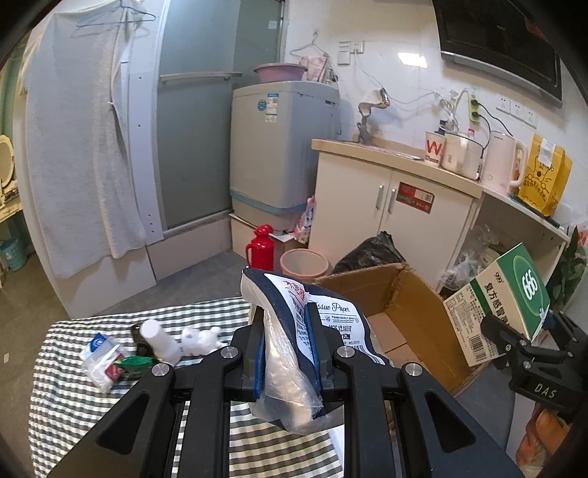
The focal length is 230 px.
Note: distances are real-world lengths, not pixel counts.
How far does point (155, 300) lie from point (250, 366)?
4.164 ft

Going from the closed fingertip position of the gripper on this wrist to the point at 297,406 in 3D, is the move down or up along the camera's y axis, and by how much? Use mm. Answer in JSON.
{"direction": "down", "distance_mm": 23}

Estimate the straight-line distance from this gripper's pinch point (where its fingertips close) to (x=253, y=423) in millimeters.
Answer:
238

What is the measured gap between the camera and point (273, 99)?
2.796 ft

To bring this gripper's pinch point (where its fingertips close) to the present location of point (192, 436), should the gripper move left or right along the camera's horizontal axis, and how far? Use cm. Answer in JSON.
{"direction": "left", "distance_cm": 2.3}

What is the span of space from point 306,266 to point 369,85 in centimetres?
110.3

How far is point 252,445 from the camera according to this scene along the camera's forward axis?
220 mm

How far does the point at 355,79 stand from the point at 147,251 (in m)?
1.564

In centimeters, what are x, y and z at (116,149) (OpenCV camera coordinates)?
(-74.1, -45.3, 71.1)

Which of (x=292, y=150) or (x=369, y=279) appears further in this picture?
(x=292, y=150)

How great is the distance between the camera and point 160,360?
296 mm

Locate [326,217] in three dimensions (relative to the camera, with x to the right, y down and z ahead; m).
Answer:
(0.196, -0.164, 1.060)

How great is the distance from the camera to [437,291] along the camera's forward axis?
2.580ft

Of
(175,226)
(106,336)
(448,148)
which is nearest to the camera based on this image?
(106,336)

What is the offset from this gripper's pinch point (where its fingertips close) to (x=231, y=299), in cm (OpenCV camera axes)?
(-11.2, 6.4, 33.0)

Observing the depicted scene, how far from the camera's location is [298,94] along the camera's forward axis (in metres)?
0.836

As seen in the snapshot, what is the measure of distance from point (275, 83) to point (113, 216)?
0.950m

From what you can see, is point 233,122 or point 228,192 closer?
point 233,122

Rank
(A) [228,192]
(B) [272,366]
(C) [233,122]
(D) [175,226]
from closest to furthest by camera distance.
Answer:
1. (B) [272,366]
2. (C) [233,122]
3. (D) [175,226]
4. (A) [228,192]

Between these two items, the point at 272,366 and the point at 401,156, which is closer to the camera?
the point at 272,366

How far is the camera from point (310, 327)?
9.4cm

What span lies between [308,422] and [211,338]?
1.010 feet

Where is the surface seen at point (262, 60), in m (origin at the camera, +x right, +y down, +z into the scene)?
(-0.147, -1.265, 1.091)

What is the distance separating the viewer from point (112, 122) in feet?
2.064

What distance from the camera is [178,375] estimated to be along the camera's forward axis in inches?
2.62

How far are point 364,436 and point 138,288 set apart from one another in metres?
1.390

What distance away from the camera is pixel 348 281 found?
404 mm
